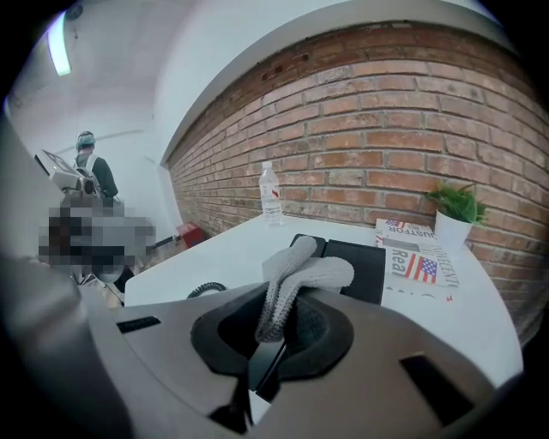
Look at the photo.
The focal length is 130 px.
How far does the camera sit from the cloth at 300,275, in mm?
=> about 90 mm
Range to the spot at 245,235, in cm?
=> about 43.6 cm
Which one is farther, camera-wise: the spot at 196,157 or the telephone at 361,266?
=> the spot at 196,157
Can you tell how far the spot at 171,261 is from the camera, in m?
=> about 0.311 m
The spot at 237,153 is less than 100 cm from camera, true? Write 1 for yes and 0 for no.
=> 1
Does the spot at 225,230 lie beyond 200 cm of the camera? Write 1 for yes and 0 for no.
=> 0
